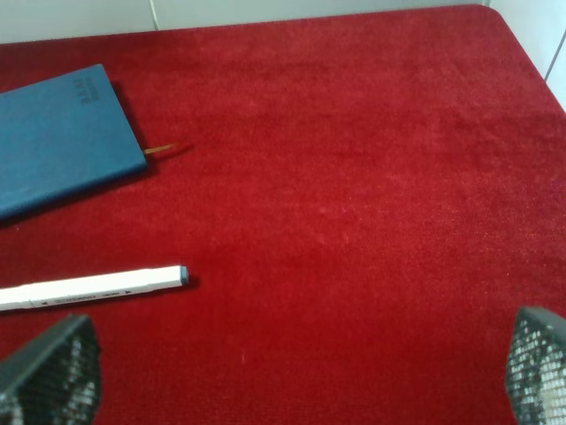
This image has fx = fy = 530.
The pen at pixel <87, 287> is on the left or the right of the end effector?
Left!
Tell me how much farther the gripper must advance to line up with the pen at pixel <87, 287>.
Looks like 255 millimeters.
